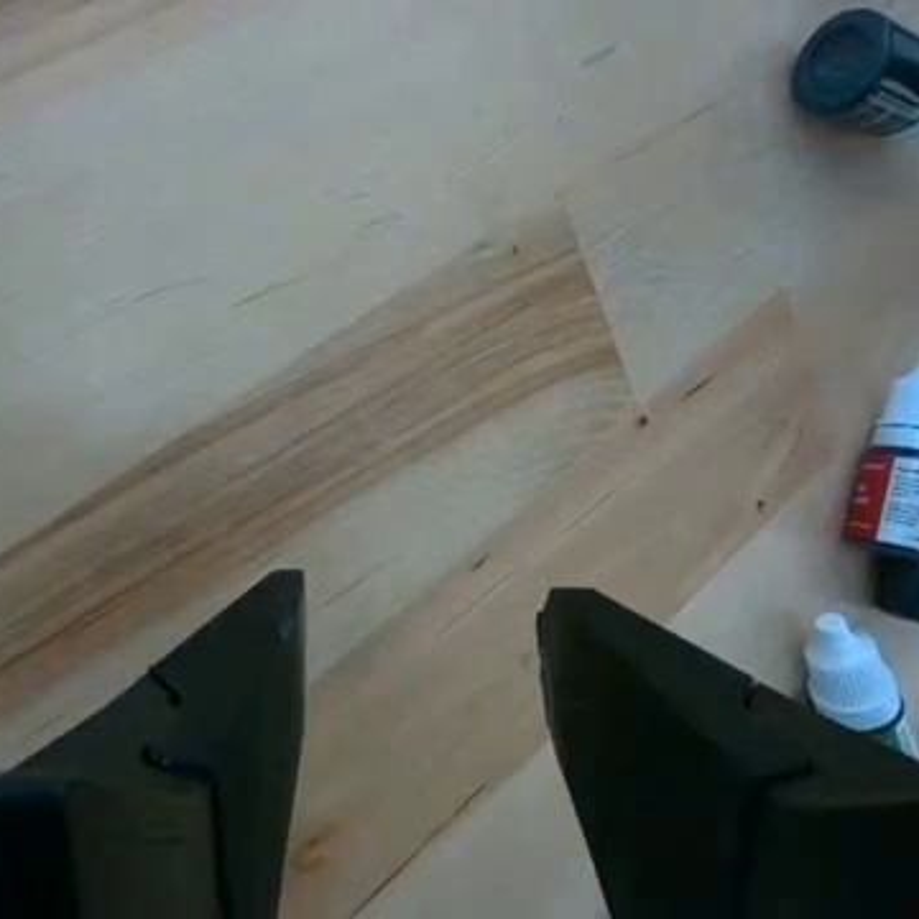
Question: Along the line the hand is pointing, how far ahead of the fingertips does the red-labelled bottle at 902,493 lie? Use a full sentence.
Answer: The forward offset of the red-labelled bottle at 902,493 from the gripper's fingertips along the gripper's pointing direction is 0.072 m.

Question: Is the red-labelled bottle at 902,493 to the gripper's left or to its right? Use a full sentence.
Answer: Compared with the jaws, the red-labelled bottle at 902,493 is off to the right.

